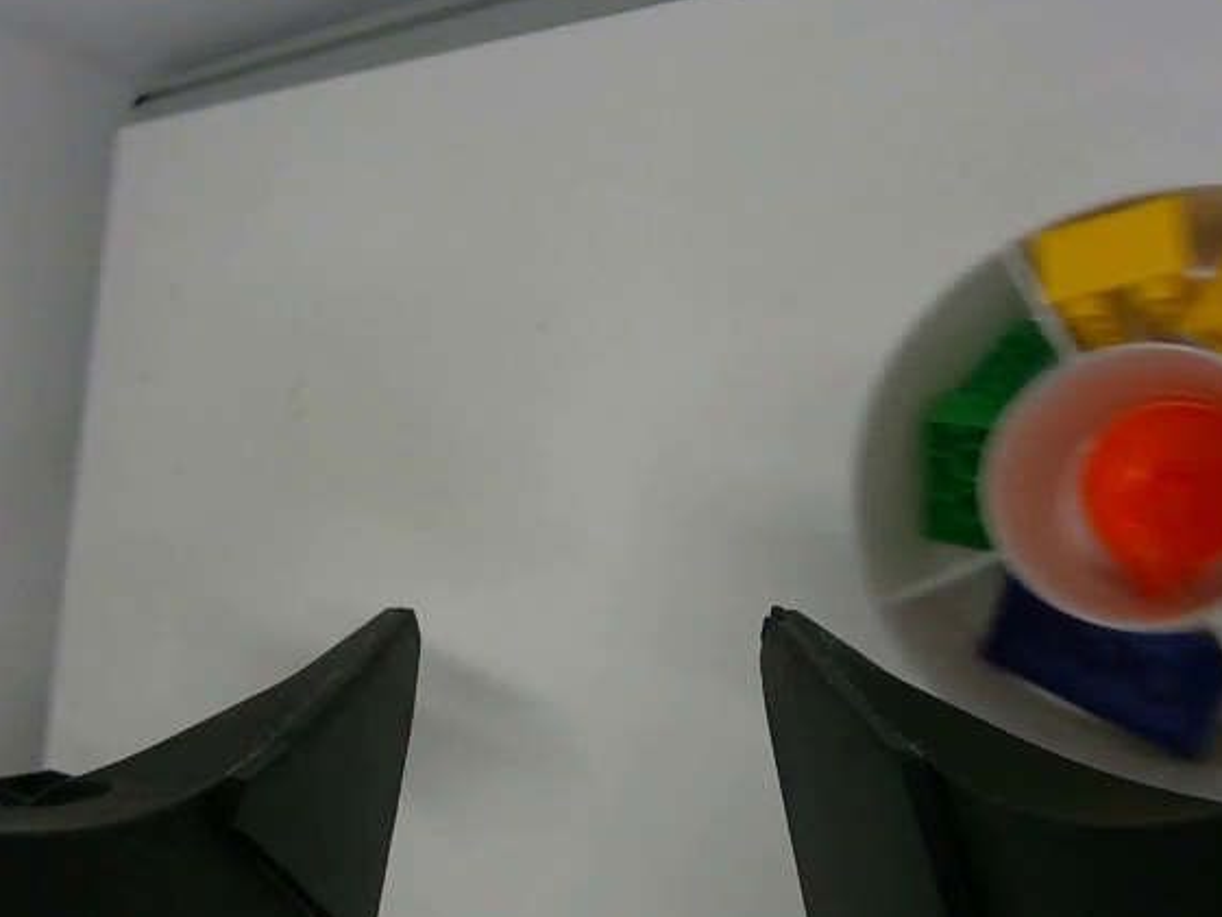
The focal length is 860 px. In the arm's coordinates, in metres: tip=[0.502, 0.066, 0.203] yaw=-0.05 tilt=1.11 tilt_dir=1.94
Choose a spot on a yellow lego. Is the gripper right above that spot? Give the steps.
Yellow lego: pixel (1114, 269)
Spot straight below the gripper: (865, 611)
Gap right in the image ≈ 0.067 m
Gap up in the image ≈ 0.084 m
Image right, in the arm's axes = (cos(yaw), sin(yaw)) = (cos(-0.05), sin(-0.05)) = (0.999, -0.050)
Image up, in the arm's axes = (-sin(yaw), cos(yaw)) = (0.050, 0.999)
Move = gap right · image right + gap up · image up = 0.067 · (0.999, -0.050) + 0.084 · (0.050, 0.999) = (0.071, 0.081) m
New position = tip + move = (0.502, 0.066) + (0.071, 0.081) = (0.573, 0.147) m
Distance to move = √(0.071² + 0.081²) = 0.108 m
Lined up (within 0.02 m)? 0.108 ≥ 0.02, so no
